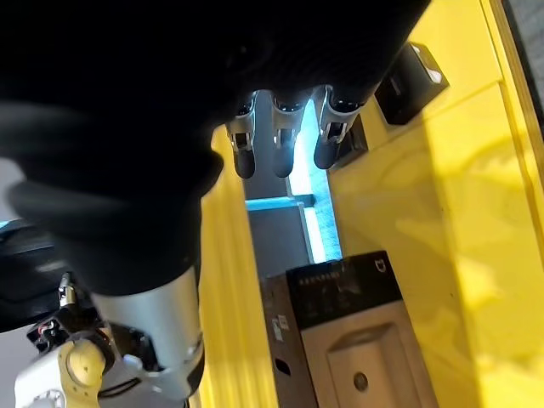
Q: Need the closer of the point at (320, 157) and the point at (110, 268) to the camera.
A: point at (110, 268)
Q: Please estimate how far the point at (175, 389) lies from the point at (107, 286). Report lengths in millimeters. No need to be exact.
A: 69
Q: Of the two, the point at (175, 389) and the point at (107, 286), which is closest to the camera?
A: point at (107, 286)
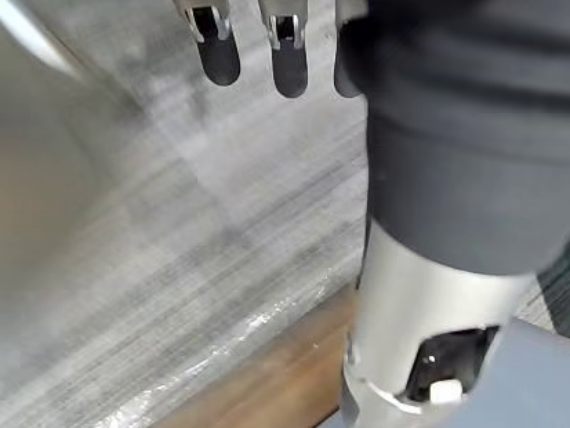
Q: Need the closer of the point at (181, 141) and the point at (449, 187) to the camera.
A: point at (449, 187)
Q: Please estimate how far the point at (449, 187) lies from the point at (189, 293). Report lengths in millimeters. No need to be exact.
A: 568
